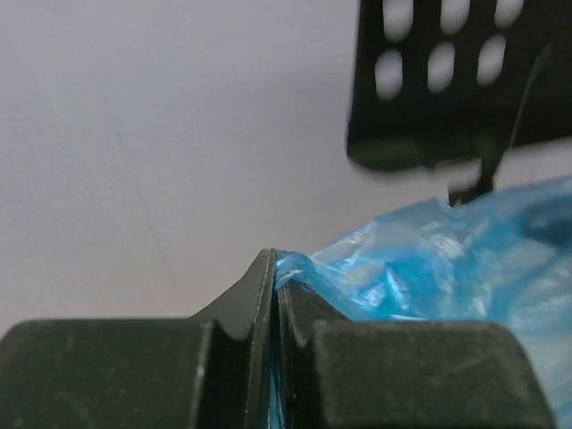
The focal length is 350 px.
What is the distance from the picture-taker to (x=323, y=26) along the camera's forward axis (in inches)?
16.58

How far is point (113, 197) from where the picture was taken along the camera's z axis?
0.463 meters

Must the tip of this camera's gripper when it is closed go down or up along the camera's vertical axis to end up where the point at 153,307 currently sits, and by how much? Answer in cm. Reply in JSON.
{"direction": "down", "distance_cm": 13.9}

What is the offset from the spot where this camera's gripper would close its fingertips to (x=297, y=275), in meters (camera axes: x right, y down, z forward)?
(0.007, 0.001, -0.035)

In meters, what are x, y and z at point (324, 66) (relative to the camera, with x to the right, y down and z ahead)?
(0.060, -0.196, 0.452)

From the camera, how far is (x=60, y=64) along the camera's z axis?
0.360 meters

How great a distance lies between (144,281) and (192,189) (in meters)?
0.188

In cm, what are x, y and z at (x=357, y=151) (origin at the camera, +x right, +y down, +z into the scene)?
(6.7, -5.6, 29.7)

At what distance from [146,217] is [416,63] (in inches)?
15.42

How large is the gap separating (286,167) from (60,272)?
36.3 centimetres

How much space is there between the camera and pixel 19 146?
15.36 inches

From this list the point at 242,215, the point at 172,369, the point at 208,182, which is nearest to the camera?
the point at 172,369

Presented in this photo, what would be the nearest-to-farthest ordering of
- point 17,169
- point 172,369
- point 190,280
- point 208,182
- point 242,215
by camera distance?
1. point 172,369
2. point 17,169
3. point 208,182
4. point 242,215
5. point 190,280

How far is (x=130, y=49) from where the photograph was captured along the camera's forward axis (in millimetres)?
373

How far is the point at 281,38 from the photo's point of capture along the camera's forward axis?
0.415 metres

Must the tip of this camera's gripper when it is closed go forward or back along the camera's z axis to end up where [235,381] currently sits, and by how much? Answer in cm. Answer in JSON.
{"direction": "back", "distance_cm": 10.2}

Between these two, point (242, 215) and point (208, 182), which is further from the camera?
point (242, 215)

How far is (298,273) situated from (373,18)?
213 mm

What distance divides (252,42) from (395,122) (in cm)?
21.7

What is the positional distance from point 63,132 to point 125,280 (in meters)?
0.250

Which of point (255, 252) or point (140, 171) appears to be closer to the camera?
point (140, 171)

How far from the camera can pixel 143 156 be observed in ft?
1.458

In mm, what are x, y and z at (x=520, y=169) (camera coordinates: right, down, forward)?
(456, -91, 653)

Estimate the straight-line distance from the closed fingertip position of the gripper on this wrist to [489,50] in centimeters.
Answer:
25.4

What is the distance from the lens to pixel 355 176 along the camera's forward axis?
0.584 metres

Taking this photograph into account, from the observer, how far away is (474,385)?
3.0 cm

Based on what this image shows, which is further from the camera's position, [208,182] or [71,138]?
[208,182]
